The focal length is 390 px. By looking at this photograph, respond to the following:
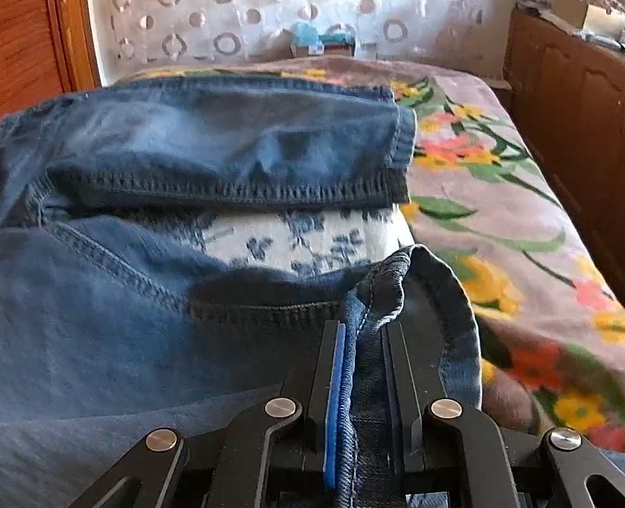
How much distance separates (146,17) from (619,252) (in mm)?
2519

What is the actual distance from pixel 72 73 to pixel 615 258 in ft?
7.066

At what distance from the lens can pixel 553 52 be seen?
1.293 metres

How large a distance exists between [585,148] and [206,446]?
1552mm

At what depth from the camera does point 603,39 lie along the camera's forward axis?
3.315ft

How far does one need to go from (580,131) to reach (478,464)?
1.571 metres

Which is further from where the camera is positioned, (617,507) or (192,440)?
(192,440)

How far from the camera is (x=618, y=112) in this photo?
93.9cm

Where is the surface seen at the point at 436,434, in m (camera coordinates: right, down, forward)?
(0.025, 0.039, 0.074)

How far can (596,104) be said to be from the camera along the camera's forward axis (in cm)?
106.1

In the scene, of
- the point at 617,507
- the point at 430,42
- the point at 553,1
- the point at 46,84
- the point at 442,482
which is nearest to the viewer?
the point at 617,507

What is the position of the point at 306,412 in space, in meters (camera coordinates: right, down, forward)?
(-0.002, 0.035, 0.081)

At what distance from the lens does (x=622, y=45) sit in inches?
37.91

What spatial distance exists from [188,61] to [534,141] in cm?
189.7

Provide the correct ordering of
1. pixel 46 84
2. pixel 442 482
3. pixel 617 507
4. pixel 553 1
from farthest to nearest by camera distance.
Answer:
pixel 553 1 > pixel 46 84 > pixel 442 482 > pixel 617 507

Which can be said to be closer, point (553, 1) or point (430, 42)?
point (553, 1)

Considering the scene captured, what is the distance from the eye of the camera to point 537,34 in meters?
1.394

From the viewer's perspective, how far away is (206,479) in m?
0.069

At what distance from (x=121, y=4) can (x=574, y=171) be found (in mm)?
2478

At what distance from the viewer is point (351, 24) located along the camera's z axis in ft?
5.966

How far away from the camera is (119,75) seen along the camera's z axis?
6.587 ft

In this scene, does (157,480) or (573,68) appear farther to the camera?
(573,68)

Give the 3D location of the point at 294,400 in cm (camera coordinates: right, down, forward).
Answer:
(-0.5, 3.3, 8.3)
